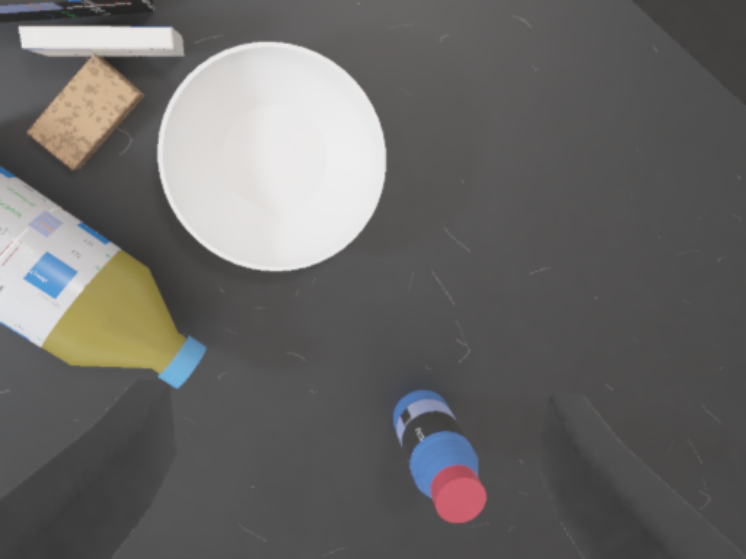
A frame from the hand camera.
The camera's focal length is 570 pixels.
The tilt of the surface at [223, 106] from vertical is 54 degrees.
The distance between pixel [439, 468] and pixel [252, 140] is 22.9 centimetres.
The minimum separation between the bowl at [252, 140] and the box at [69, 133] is 2.7 centimetres.
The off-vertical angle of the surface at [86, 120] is 90 degrees.
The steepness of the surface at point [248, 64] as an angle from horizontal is 51 degrees.
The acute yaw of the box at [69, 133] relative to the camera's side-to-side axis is 46 degrees.
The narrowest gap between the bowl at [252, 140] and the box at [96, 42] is 1.5 centimetres.
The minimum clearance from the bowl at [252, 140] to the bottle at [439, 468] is 12.8 centimetres.
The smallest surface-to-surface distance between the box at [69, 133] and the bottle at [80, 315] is 2.2 centimetres.
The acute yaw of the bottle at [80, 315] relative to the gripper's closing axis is 38 degrees.
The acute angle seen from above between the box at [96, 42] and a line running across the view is 1 degree.
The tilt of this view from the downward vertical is 17 degrees.
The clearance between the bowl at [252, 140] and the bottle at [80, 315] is 3.5 centimetres.
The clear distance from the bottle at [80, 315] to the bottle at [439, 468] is 14.3 centimetres.
